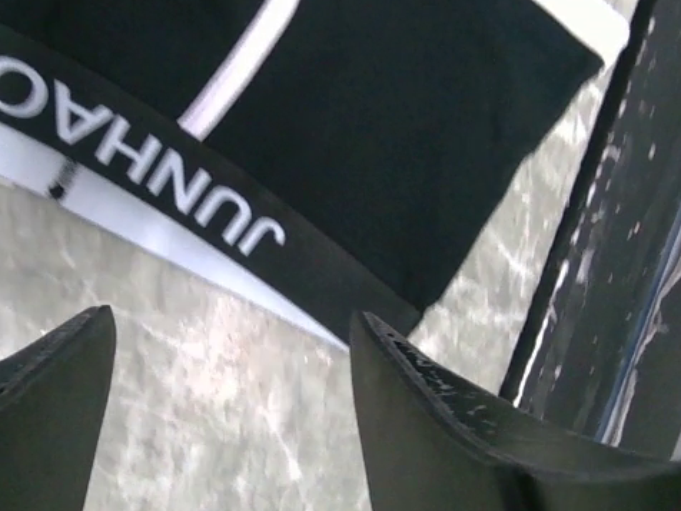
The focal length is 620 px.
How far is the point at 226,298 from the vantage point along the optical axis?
0.791 ft

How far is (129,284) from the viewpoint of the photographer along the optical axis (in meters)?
0.223

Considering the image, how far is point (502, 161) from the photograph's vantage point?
279mm

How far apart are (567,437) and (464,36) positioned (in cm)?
21.5

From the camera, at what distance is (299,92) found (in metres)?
0.234

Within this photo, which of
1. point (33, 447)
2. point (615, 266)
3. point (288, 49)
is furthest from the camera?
point (615, 266)

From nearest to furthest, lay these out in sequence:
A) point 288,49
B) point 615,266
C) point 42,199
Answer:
1. point 42,199
2. point 288,49
3. point 615,266

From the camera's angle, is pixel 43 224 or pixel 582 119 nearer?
pixel 43 224

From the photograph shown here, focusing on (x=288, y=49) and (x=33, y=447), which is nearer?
(x=33, y=447)

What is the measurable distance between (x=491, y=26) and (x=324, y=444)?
192mm

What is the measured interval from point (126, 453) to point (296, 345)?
80 mm

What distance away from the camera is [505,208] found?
294mm

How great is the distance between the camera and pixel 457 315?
292 mm

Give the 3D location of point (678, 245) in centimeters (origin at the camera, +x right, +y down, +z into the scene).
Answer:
(17.2, -0.5, 34.1)

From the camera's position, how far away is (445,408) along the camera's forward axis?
90mm

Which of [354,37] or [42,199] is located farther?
[354,37]

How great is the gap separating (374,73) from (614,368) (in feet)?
0.664

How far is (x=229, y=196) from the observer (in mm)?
228

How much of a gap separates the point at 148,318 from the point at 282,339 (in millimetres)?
57

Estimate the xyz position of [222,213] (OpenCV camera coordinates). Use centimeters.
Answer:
(-4.5, -1.6, 22.8)

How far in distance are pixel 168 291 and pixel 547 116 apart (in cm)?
18.4

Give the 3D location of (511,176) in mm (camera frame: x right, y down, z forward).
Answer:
(74, -35, 283)

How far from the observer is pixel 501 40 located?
10.68 inches
